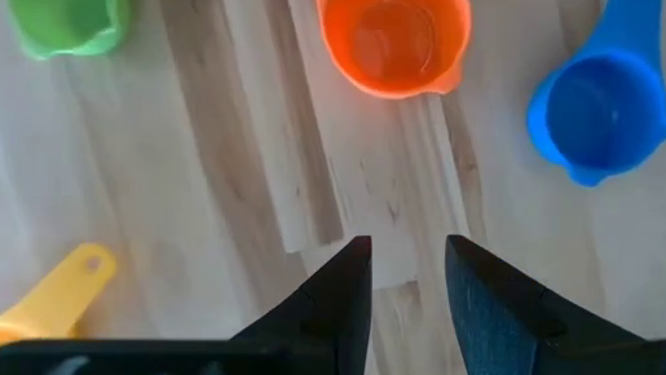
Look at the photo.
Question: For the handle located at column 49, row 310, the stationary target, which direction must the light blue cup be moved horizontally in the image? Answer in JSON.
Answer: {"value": "left"}

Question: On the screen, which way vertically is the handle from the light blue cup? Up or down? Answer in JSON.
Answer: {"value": "down"}

